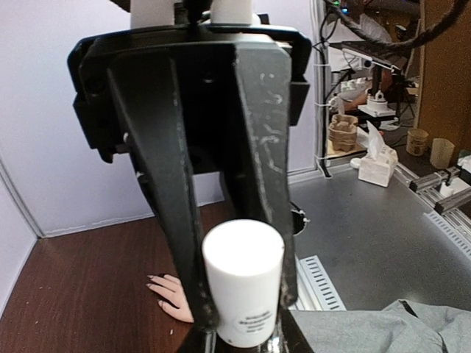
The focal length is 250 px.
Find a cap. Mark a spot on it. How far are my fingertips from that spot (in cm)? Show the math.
Where the fingertips would meet: at (244, 312), depth ≈ 9.3 cm
Cap: at (243, 284), depth ≈ 4.3 cm
Ahead = object depth - fingertip depth = 4.3 - 9.3 = -5.0 cm
Right of the fingertips ≈ -0.1 cm
Down from the fingertips ≈ -3.5 cm
Straight-line distance = sqrt(ahead^2 + right^2 + down^2) = sqrt((-5.0)^2 + (-0.1)^2 + (-3.5)^2) = 6.1 cm
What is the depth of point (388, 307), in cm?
34.2
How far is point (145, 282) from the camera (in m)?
0.48
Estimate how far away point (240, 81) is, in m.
0.07
